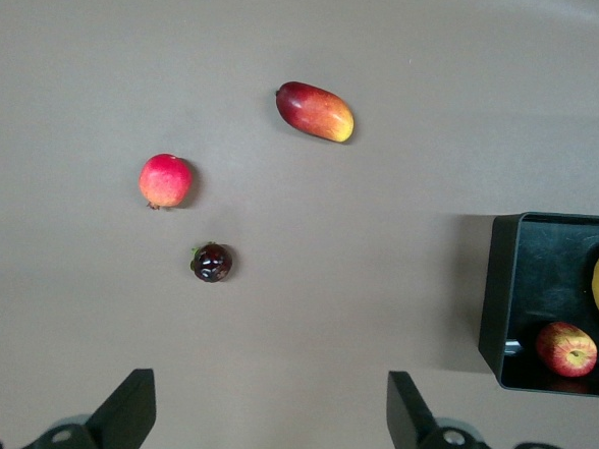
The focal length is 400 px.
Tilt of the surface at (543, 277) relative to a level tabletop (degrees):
1°
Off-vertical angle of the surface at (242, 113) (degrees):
90°
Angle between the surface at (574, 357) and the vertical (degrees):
80°
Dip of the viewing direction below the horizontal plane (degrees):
84°
